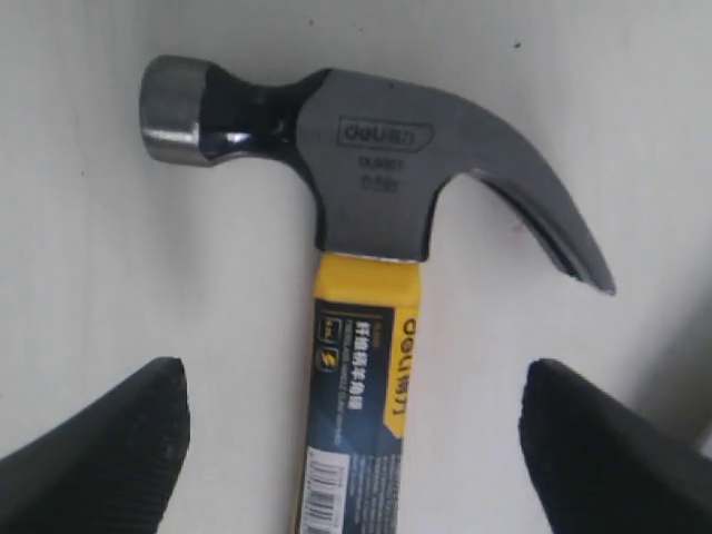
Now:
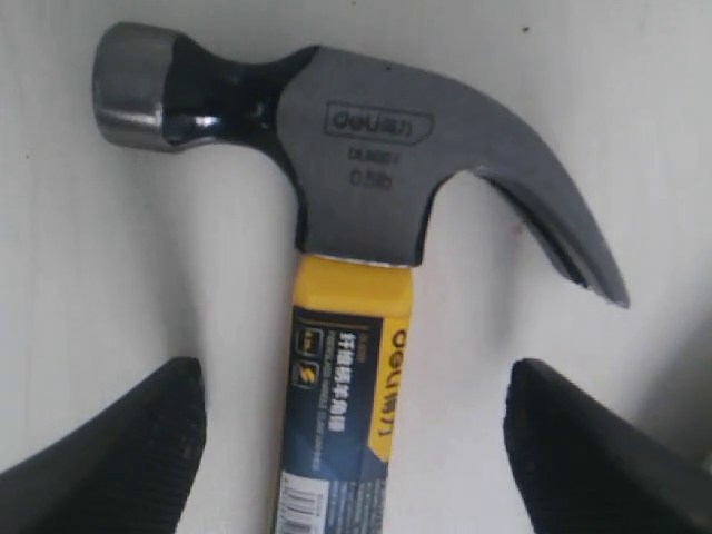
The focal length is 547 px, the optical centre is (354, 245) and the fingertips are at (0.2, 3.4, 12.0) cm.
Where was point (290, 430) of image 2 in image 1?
[314, 409]
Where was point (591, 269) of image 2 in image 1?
[582, 263]
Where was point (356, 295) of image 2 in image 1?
[369, 286]
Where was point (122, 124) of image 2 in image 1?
[165, 143]
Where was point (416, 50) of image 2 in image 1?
[418, 67]
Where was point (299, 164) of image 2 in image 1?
[317, 172]
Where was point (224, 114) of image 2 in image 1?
[251, 130]
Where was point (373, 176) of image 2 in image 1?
[381, 181]
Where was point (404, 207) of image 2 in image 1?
[409, 208]
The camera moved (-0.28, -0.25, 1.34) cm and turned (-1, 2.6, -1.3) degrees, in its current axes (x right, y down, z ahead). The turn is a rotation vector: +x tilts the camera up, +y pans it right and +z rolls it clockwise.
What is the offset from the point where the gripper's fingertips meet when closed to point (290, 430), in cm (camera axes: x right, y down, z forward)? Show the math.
In image 1: (314, 409)
Lens distortion: small
Corrected for the turn = (314, 409) rotated by (1, -2.6, 1.3) degrees = (286, 398)
Parallax in y = 398 − 430 = -32 px
Pixels from centre = 398 − 245 = 153 px
Depth = (focal length × move down − pixels from centre × move ahead) ÷ parallax = (547 × (-0.25) − 153 × 1.34) ÷ (-32) = (-136.75 − 205.02) ÷ (-32) = -341.77 ÷ (-32) = 10.7 cm
Right of the camera = (x − centre x) × depth ÷ focal length = (290 − 354) × 10.7 ÷ 547 = -1.3 cm
Down from the camera = (y − centre y) × depth ÷ focal length = (430 − 245) × 10.7 ÷ 547 = 3.6 cm
From the fingertips = (right, down, depth) − fingertips = (-1.3, 3.6, 10.7) − (0.2, 3.4, 12.0) = (-1.5, 0.2, -1.3) cm
Would closing now pinch that exact spot? yes
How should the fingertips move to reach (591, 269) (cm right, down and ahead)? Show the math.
In image 1: (582, 263)
Lens distortion: small
Corrected for the turn = (582, 263) rotated by (1, -2.6, 1.3) degrees = (553, 258)
Parallax in x = 553 − 591 = -38 px
Pixels from centre = 553 − 354 = 199 px
Depth = (focal length × move right − pixels from centre × move ahead) ÷ parallax = (547 × (-0.28) − 199 × 1.34) ÷ (-38) = (-153.16 − 266.66) ÷ (-38) = -419.82 ÷ (-38) = 11.0 cm
Right of the camera = (x − centre x) × depth ÷ focal length = (591 − 354) × 11.0 ÷ 547 = 4.8 cm
Down from the camera = (y − centre y) × depth ÷ focal length = (269 − 245) × 11.0 ÷ 547 = 0.5 cm
From the fingertips = (right, down, depth) − fingertips = (4.8, 0.5, 11.0) − (0.2, 3.4, 12.0) = (4.6, -2.9, -1.0) cm
Would closing now pinch that exact spot? no
